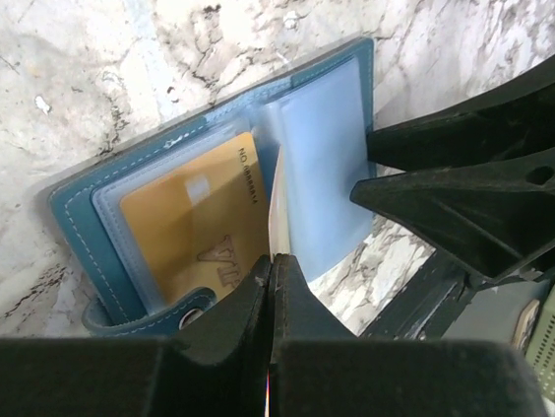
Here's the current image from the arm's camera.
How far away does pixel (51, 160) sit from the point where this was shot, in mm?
125 millimeters
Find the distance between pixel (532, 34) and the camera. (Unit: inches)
14.4 inches
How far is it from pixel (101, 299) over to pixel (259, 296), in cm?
6.6 centimeters
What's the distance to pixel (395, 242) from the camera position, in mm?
294 millimeters
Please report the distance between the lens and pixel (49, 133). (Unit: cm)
12.2 centimeters
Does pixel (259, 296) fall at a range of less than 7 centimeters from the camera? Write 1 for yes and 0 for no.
0
